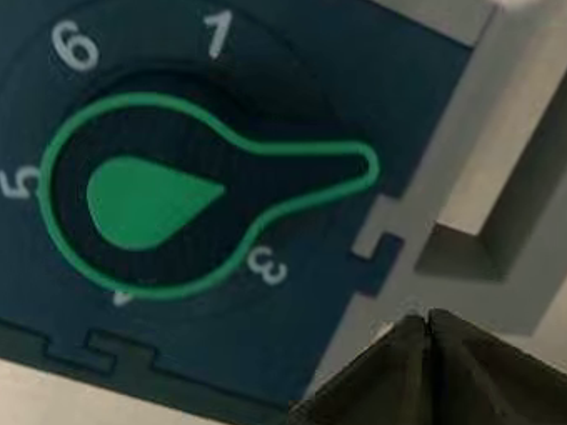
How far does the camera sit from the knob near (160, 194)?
5.6 in.
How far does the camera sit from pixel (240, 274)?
6.7 in.
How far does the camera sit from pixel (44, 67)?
6.1 in.
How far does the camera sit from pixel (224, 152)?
5.5 in.
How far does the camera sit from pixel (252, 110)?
6.1 in.
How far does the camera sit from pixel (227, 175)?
5.5 in.
